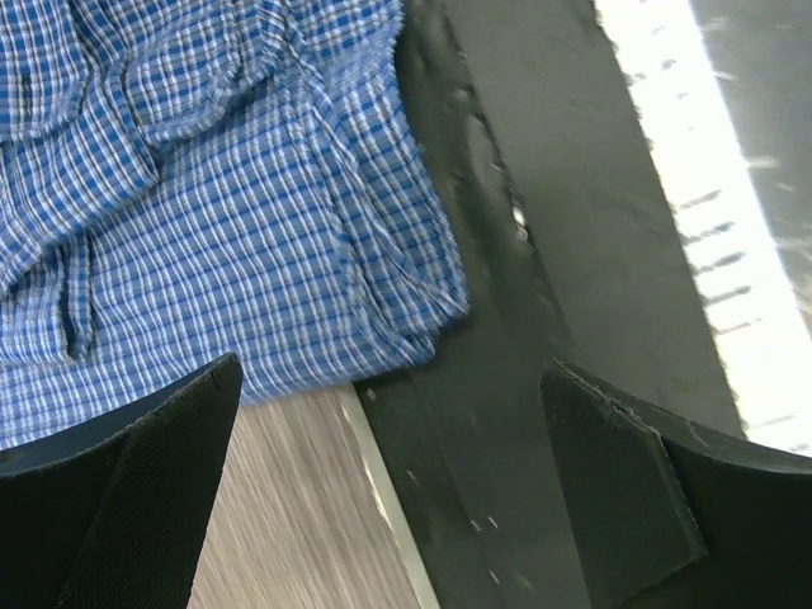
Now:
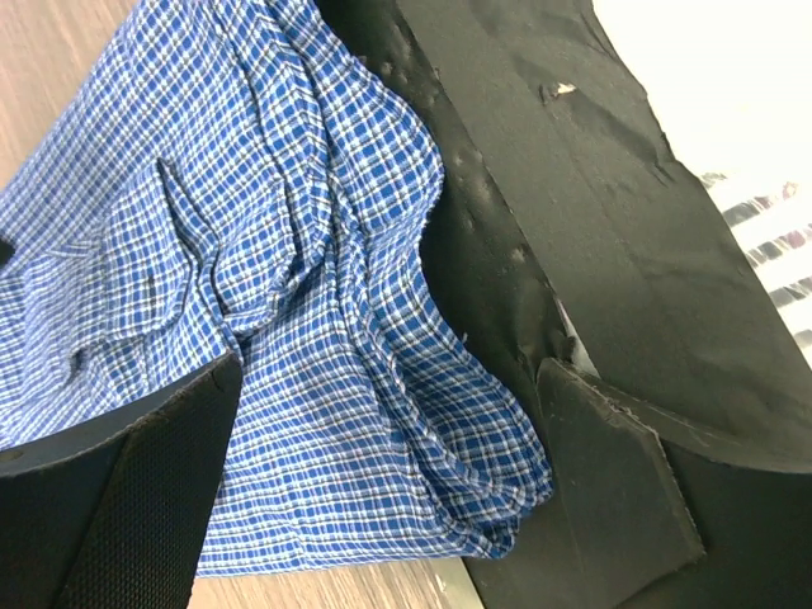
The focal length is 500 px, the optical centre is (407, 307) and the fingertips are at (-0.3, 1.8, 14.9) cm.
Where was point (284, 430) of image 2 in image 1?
[196, 257]
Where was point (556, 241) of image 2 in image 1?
[499, 86]
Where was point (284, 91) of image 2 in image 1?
out of view
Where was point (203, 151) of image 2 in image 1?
out of view
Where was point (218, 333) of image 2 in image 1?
[129, 142]
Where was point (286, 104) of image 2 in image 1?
out of view
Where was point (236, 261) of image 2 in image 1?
[159, 67]
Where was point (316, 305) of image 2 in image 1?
[262, 114]
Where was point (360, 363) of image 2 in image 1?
[317, 166]
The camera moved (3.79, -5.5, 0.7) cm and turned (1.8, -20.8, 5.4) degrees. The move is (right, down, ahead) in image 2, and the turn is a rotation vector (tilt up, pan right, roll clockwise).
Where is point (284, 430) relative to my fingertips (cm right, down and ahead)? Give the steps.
Match in image 1: (196, 257)
Lens distortion: small
Corrected for the turn = (196, 257) rotated by (-1.8, 20.8, -5.4) degrees = (386, 287)
Parallax in y = 287 - 430 = -143 px
Pixels from centre = 287 - 307 = -20 px
Depth = (focal length × move down - pixels from centre × move ahead) / parallax = (500 × (-5.5) - (-20) × 0.7) / (-143) = (-2750 - (-14)) / (-143) = -2736 / (-143) = 19.1 cm
Right of the camera = (x - centre x) × depth / focal length = (284 - 407) × 19.1 / 500 = -4.7 cm
Down from the camera = (y - centre y) × depth / focal length = (430 - 307) × 19.1 / 500 = 4.7 cm
From the fingertips = (right, down, depth) - fingertips = (-4.7, 4.7, 19.1) - (-0.3, 1.8, 14.9) = (-4.4, 2.9, 4.2) cm
Is that point where the fingertips would close? no
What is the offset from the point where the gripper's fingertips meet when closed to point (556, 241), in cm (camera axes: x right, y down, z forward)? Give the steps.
Match in image 1: (499, 86)
Lens distortion: small
Corrected for the turn = (499, 86) rotated by (-1.8, 20.8, -5.4) degrees = (682, 58)
Parallax in y = 58 - 241 = -183 px
Pixels from centre = 58 - 307 = -249 px
Depth = (focal length × move down - pixels from centre × move ahead) / parallax = (500 × (-5.5) - (-249) × 0.7) / (-183) = (-2750 - (-174.3)) / (-183) = -2575.7 / (-183) = 14.1 cm
Right of the camera = (x - centre x) × depth / focal length = (556 - 407) × 14.1 / 500 = 4.2 cm
Down from the camera = (y - centre y) × depth / focal length = (241 - 307) × 14.1 / 500 = -1.9 cm
From the fingertips = (right, down, depth) - fingertips = (4.2, -1.9, 14.1) - (-0.3, 1.8, 14.9) = (4.5, -3.7, -0.8) cm
Is that point where the fingertips would close? no
